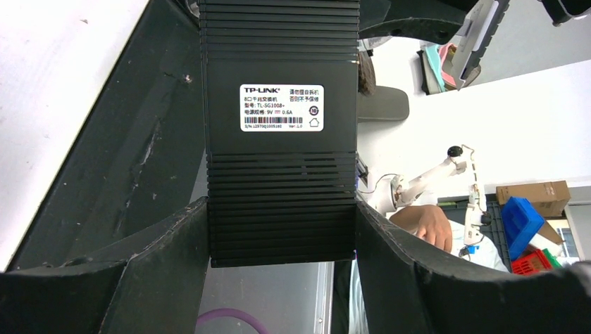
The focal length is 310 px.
> In three-dimensional space, how far apart are the spot at pixel [519, 240] and the spot at pixel [580, 92]?
1. 48 inches 2. 29 inches 3. 18 inches
1
> How far off is the spot at pixel [56, 79] from the spot at pixel [109, 104]?
1. 3 inches 2. 2 inches
2
> What distance is the spot at pixel [504, 47] from the camera at?
1. 187 inches 2. 93 inches
2
